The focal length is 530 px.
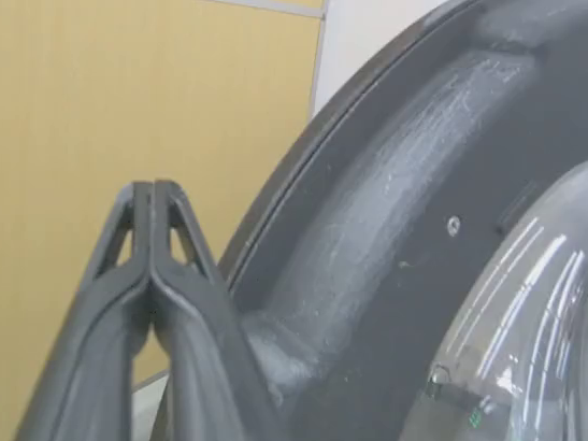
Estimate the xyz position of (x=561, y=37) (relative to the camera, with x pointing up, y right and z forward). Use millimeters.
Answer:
(77, 109, 241)

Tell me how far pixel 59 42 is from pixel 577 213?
0.563 meters

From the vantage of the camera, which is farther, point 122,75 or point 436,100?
point 122,75

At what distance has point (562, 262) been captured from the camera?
25.4 cm

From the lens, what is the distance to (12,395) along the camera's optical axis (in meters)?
0.677

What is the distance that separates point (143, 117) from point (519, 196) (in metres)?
0.614

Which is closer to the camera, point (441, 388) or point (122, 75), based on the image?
point (441, 388)

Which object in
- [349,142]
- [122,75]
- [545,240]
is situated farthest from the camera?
[122,75]

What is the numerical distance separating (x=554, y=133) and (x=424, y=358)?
0.361ft

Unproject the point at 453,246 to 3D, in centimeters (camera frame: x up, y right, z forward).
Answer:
(-0.9, 5.8, 22.2)

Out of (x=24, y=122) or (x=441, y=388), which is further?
(x=24, y=122)

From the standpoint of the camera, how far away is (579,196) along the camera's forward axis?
26.4 centimetres

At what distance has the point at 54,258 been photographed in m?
0.689

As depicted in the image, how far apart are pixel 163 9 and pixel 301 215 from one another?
63.5 cm

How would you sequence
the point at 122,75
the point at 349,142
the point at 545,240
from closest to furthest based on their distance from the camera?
the point at 349,142, the point at 545,240, the point at 122,75

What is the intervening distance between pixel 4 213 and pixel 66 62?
0.206 meters

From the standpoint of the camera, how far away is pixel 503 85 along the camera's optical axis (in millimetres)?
228

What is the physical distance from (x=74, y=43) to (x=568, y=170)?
0.560m

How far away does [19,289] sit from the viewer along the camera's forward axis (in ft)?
2.131

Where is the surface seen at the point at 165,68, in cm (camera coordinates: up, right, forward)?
(22.7, -19.0, 76.1)

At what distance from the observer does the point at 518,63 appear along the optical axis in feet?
0.760

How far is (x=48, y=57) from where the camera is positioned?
1.918 feet

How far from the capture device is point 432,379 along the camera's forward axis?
0.233 meters
